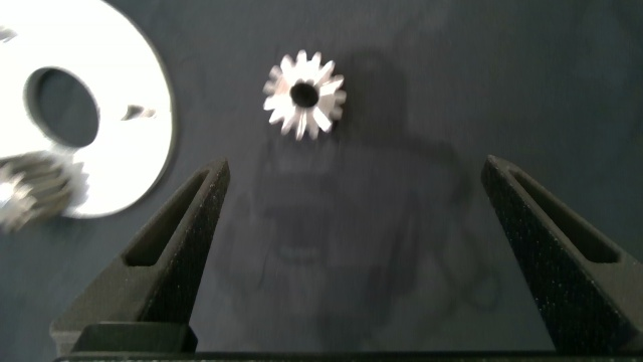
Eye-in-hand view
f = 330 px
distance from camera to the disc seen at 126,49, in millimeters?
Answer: roughly 186 millimeters
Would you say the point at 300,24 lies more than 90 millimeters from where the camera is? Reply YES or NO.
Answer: YES
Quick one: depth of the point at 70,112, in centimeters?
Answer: roughly 20.5 centimeters
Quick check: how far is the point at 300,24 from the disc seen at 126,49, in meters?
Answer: roughly 0.102 meters
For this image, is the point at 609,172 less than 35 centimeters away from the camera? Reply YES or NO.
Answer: YES
